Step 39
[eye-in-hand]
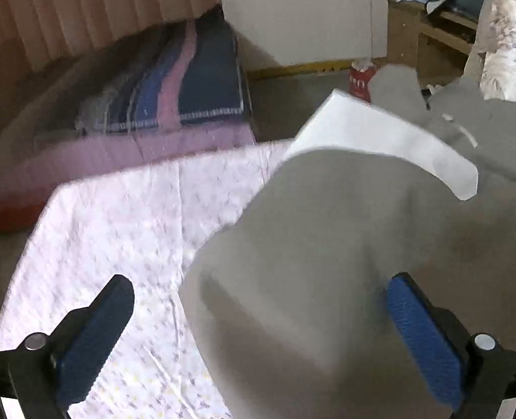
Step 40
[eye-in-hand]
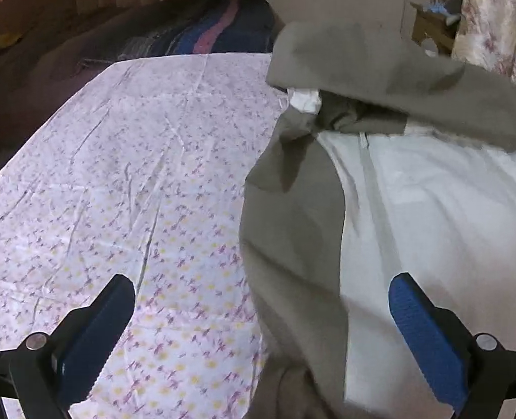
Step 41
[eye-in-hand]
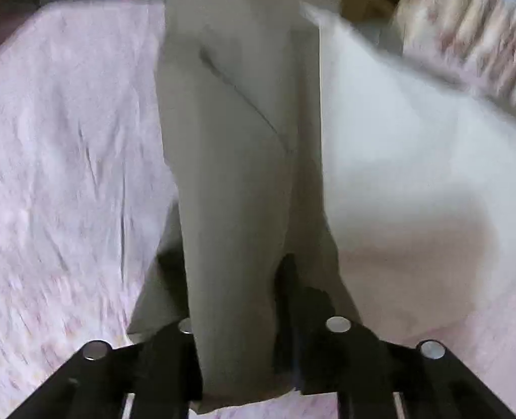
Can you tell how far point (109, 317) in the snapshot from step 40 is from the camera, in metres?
0.085 m.
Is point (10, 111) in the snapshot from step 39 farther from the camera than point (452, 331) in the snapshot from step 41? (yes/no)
Yes.
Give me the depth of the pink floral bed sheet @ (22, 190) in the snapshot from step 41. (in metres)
0.180 m.
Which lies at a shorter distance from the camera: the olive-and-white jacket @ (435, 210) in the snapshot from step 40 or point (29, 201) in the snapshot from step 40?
The olive-and-white jacket @ (435, 210) in the snapshot from step 40.
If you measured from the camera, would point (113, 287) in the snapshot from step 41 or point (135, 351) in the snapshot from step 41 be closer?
Point (135, 351) in the snapshot from step 41.
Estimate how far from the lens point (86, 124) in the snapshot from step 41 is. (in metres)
0.228 m.
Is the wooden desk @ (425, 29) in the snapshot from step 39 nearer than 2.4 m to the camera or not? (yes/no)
Yes.
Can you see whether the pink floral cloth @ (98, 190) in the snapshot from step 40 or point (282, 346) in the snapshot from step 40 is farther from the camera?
The pink floral cloth @ (98, 190) in the snapshot from step 40.
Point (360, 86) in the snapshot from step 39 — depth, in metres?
1.768 m.
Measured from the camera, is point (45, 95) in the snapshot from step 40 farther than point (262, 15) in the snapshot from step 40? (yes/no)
No.
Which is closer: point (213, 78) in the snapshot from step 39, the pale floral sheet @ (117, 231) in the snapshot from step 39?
The pale floral sheet @ (117, 231) in the snapshot from step 39.
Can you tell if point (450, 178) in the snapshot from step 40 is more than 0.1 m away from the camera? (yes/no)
Yes.
